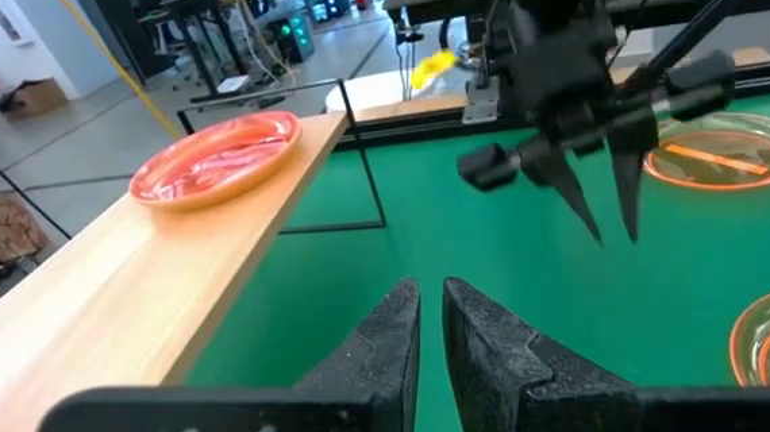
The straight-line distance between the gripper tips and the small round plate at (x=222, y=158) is 35.0 centimetres.
